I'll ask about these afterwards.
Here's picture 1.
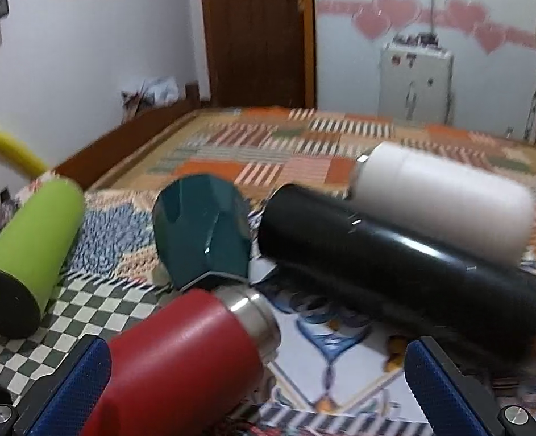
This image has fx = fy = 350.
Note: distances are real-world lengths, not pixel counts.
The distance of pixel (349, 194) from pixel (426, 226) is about 6.4 cm.
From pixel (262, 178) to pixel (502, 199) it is 67.7 cm.
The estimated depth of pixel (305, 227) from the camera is 21.9 cm.
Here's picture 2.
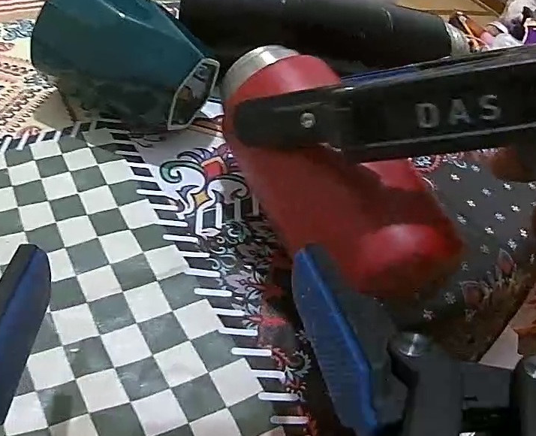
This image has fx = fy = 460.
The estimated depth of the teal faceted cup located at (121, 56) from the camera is 20.5 cm.
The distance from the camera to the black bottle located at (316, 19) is 26.7 cm.
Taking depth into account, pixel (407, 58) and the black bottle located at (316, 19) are 6.9 cm apart.
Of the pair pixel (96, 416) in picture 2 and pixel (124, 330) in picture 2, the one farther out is pixel (124, 330) in picture 2.
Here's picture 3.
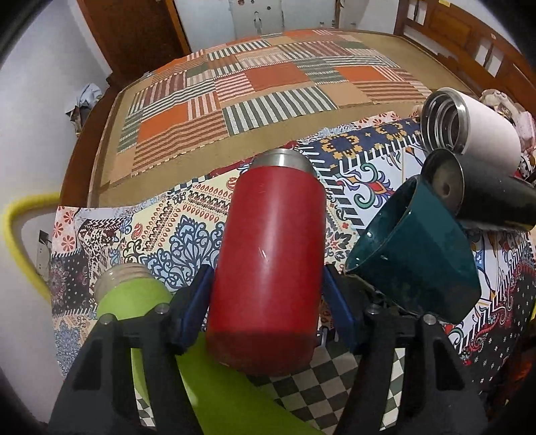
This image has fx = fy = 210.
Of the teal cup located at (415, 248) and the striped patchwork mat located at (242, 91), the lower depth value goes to the teal cup.
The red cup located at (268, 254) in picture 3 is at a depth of 9.2 cm.
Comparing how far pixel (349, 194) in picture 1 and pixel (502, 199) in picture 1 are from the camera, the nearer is pixel (502, 199) in picture 1.
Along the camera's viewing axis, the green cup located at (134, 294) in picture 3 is 9.5 cm out.
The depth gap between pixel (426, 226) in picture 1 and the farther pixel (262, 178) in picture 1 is 62.7 cm.
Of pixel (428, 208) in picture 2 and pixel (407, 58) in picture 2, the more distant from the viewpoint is pixel (407, 58) in picture 2.
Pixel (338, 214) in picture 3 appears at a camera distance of 15.9 cm.
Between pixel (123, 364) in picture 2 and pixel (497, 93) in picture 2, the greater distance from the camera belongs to pixel (123, 364) in picture 2.
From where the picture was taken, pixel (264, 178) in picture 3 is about 10.8 cm away.
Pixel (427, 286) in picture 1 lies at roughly 17.4 cm from the camera.
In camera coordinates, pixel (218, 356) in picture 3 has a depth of 8.3 cm.
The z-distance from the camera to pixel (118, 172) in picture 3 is 47.1 cm.
